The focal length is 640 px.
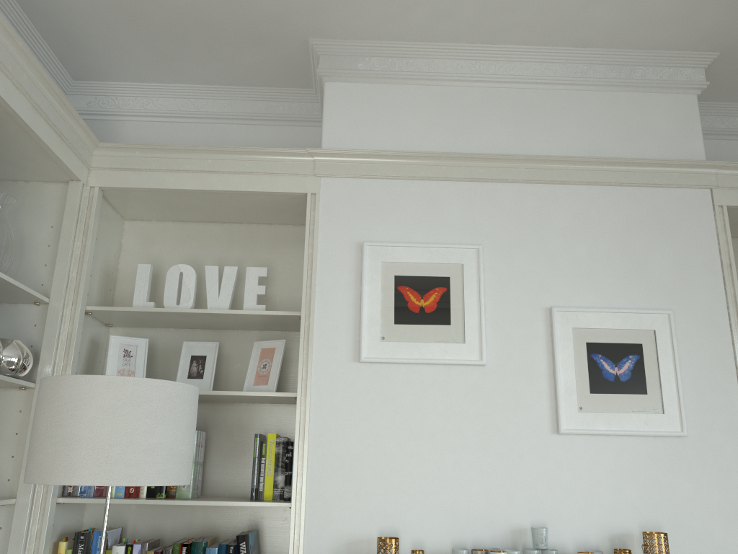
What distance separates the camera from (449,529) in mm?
2341

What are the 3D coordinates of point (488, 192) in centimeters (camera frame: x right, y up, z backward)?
(51, 36, -272)

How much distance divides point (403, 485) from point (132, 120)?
221 centimetres

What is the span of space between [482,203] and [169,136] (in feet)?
5.27

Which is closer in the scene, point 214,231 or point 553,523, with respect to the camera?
point 553,523

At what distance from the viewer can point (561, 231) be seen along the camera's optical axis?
8.81 ft

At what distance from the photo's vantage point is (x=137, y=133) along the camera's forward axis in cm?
320

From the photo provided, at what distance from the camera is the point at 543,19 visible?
2682mm

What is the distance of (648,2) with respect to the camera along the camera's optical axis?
101 inches

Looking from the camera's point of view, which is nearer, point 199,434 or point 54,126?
point 54,126

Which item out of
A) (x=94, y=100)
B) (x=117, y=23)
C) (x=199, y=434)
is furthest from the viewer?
(x=94, y=100)

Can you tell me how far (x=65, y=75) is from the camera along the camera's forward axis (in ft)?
10.2

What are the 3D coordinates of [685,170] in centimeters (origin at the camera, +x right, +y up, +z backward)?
(137, 46, -276)

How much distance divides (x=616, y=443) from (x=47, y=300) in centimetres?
226

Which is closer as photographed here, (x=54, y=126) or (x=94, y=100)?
(x=54, y=126)

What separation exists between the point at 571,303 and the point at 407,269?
2.23 ft

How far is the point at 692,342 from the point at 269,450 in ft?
5.72

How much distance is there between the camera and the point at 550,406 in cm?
248

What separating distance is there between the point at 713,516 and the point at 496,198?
4.82ft

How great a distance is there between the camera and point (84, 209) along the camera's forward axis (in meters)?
2.65

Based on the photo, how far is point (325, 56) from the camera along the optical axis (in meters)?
2.86

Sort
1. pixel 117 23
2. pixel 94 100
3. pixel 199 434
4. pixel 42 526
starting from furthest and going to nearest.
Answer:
1. pixel 94 100
2. pixel 117 23
3. pixel 199 434
4. pixel 42 526

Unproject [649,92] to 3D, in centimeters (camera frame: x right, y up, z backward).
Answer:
(127, 83, -288)
